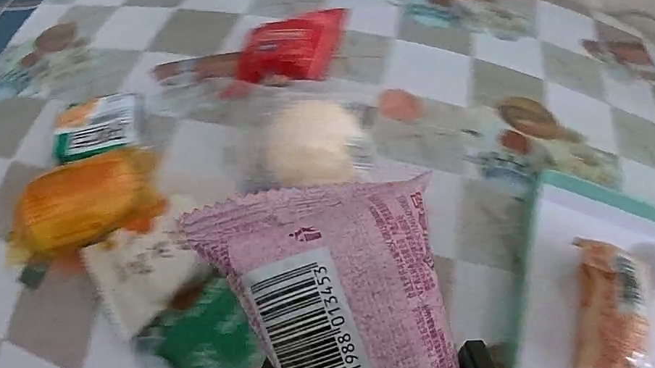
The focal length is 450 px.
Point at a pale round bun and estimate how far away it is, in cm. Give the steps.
Location: (309, 134)
Endpoints: (265, 143), (349, 143)
Size in the image = 349 - 265 = 84 px
Physical size: about 4.9 cm
Depth = focal length * physical size / size in the image = 450 * 4.9 / 84 = 26.2 cm
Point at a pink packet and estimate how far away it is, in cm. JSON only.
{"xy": [330, 272], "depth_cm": 9.3}
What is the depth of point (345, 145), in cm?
25.2
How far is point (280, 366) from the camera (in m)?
0.093
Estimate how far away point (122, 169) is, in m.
0.225
